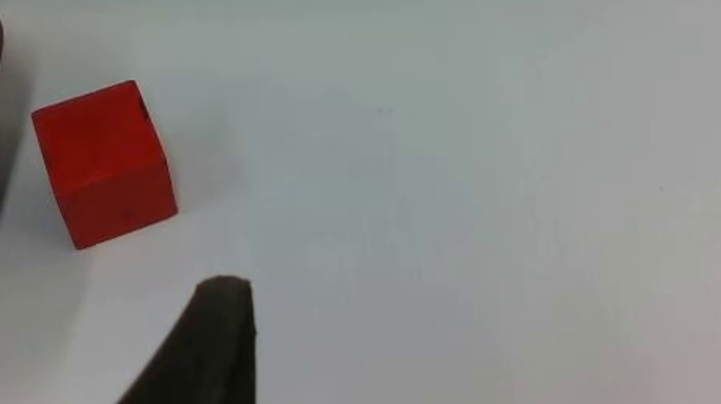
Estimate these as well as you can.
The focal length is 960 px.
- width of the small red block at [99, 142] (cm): 4.8
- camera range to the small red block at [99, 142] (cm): 41.6
